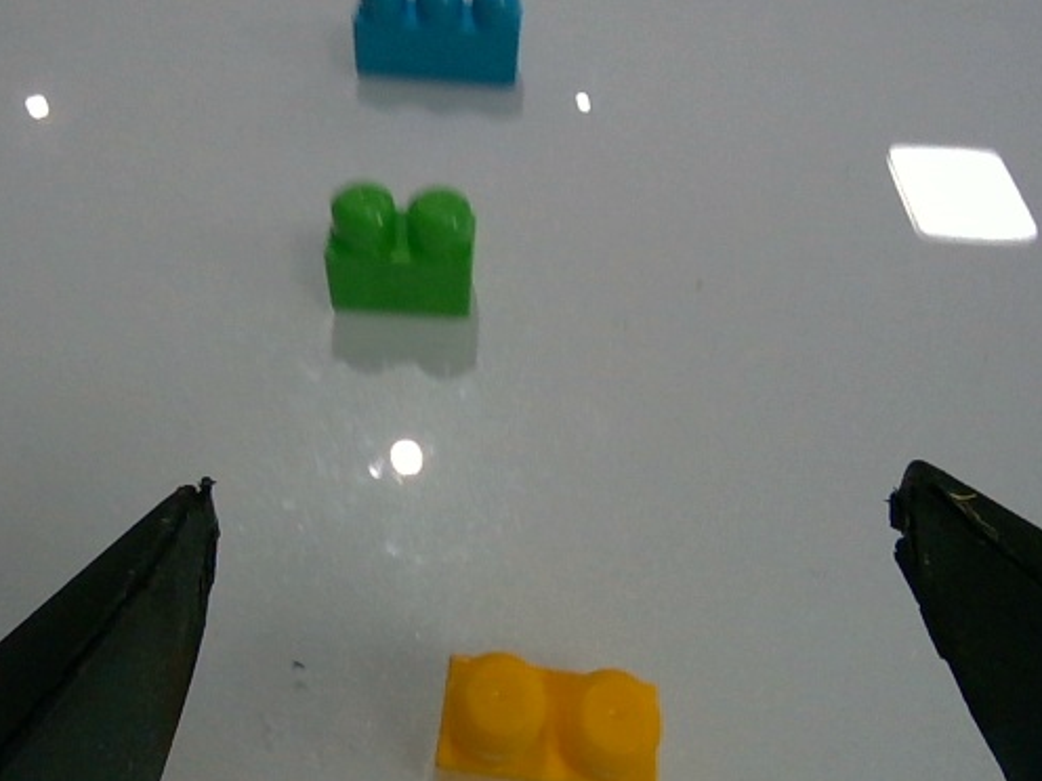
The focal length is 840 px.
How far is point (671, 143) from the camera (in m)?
0.48
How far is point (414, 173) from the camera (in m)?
0.45
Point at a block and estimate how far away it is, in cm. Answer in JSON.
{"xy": [427, 36], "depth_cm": 48.1}
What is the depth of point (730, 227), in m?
0.44
